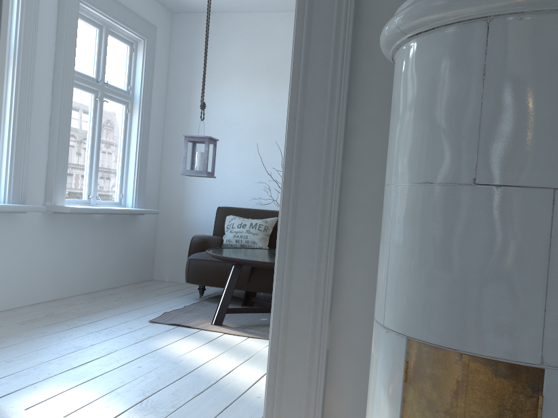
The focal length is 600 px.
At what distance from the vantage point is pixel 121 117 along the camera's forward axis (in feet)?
18.6

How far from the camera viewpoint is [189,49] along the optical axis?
627 cm

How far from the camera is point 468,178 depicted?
1.13m

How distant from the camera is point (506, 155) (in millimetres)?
1092

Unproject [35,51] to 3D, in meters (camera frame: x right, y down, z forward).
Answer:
(-1.70, -1.11, 4.23)

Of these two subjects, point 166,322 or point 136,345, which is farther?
point 166,322

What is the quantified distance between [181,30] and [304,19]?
4817 mm

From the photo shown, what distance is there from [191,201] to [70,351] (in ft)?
10.2

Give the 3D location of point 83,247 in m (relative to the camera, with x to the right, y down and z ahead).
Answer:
(-1.65, 0.33, 5.08)

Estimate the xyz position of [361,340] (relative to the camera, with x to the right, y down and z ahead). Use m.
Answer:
(0.25, 0.39, 1.77)

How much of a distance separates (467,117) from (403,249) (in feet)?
0.99

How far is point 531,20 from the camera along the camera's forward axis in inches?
42.5

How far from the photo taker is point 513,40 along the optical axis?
1094 mm

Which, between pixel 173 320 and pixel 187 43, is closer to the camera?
pixel 173 320

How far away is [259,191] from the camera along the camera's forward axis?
6.03 m

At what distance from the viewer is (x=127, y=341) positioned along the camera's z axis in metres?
3.59

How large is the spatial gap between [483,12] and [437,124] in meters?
0.22

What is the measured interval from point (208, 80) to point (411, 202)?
17.1ft

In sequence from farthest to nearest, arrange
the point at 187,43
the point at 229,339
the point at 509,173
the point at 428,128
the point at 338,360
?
the point at 187,43 → the point at 229,339 → the point at 338,360 → the point at 428,128 → the point at 509,173

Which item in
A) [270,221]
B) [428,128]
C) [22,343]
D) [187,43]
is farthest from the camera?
[187,43]

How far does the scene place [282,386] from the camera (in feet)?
5.84

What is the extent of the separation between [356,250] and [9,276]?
327 centimetres

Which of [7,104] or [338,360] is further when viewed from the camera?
[7,104]
